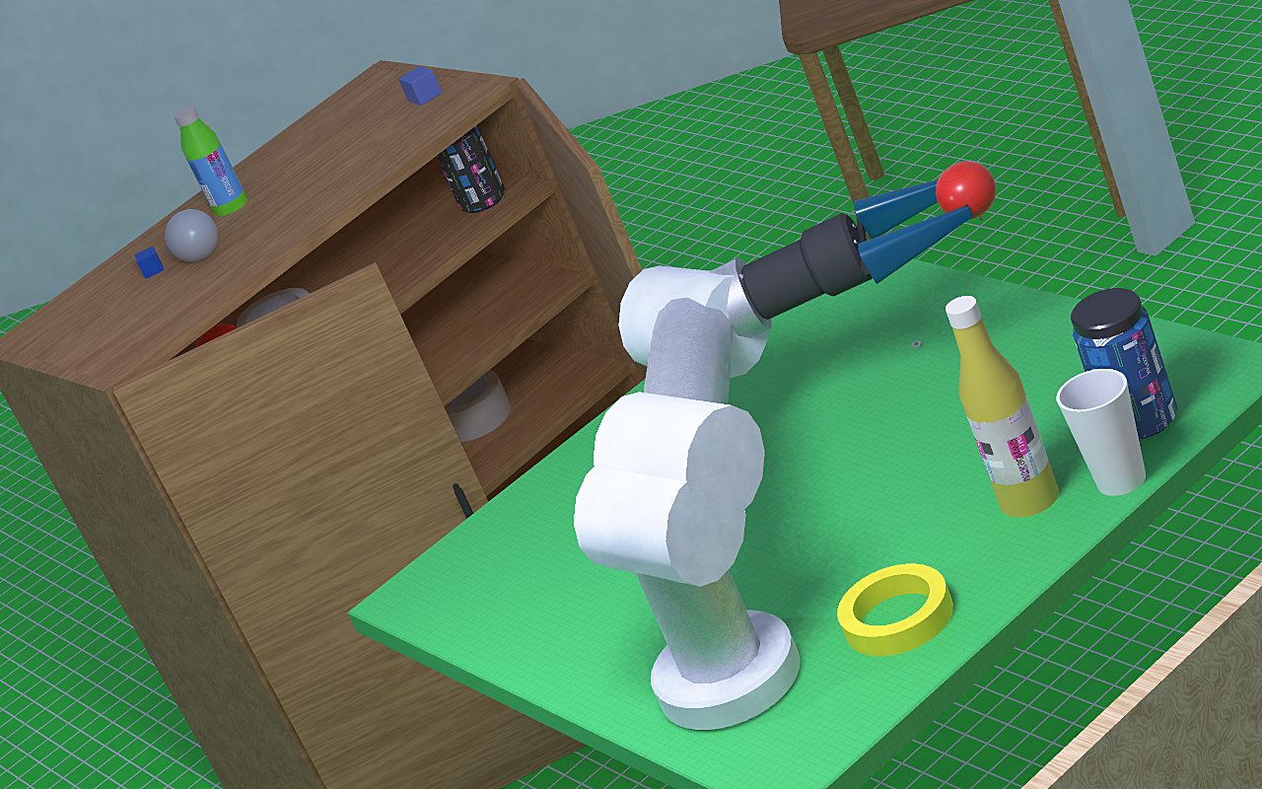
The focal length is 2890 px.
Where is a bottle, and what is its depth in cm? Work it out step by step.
Position in the image: (1001, 417)
Edge pixels: (967, 416), (1025, 395)
Span in pixels = √((1025 - 967)² + (416 - 395)²) = 62 px
Actual span ≈ 5.8 cm
Depth = focal length · actual span / span in pixels = 2890 · 5.8 / 62 = 270.4 cm
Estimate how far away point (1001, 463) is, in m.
2.775
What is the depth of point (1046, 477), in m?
2.795
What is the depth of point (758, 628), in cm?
274.8
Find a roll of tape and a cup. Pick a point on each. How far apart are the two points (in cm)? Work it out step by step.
Roll of tape: at (903, 629), depth ≈ 268.4 cm
Cup: at (1104, 429), depth ≈ 273.1 cm
Gap across the image ≈ 26.8 cm
Depth gap = 273.1 - 268.4 = 4.7 cm
Total distance = √(gap across the image² + depth gap²) = √(26.8² + 4.7²) = 27.2 cm
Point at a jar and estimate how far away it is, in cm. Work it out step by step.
Position in the image: (1127, 351)
Edge pixels: (1099, 291), (1147, 437)
Span in pixels = √((1147 - 1099)² + (437 - 291)²) = 154 px
Actual span ≈ 15.1 cm
Depth = focal length · actual span / span in pixels = 2890 · 15.1 / 154 = 283.4 cm
